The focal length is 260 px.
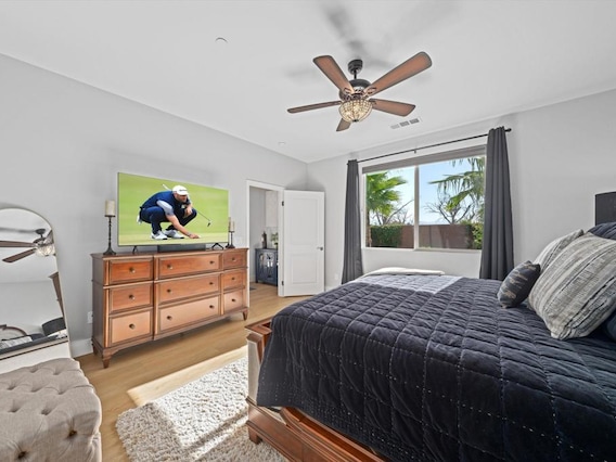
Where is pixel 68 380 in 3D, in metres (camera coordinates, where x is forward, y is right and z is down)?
(1.16, -1.15, 0.71)

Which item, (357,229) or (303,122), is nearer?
(303,122)

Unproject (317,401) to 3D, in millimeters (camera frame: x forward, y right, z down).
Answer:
(1236, 38, 813)

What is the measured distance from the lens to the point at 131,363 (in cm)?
232

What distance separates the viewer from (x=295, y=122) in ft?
11.3

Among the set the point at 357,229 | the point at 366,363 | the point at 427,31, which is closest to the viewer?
the point at 366,363

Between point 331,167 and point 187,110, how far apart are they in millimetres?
2790

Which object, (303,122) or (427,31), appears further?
(303,122)

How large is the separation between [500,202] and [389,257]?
5.45 ft

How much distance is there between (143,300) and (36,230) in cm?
110

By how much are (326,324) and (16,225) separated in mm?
2755

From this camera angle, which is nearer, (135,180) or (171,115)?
(135,180)

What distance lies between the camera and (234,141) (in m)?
3.95

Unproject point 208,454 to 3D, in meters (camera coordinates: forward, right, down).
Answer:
(1.39, -0.55, 1.24)

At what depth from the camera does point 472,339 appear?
112 centimetres

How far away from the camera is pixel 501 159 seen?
3.37 metres

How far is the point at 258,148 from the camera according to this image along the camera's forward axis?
4.36 m

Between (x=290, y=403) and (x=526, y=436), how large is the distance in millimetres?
953

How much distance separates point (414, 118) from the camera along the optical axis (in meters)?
3.47

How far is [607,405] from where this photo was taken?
76cm

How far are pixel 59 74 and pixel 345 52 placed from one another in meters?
2.69

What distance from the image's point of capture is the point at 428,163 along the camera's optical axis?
13.4 feet

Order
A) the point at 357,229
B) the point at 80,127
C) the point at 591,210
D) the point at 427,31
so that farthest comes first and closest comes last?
1. the point at 357,229
2. the point at 591,210
3. the point at 80,127
4. the point at 427,31
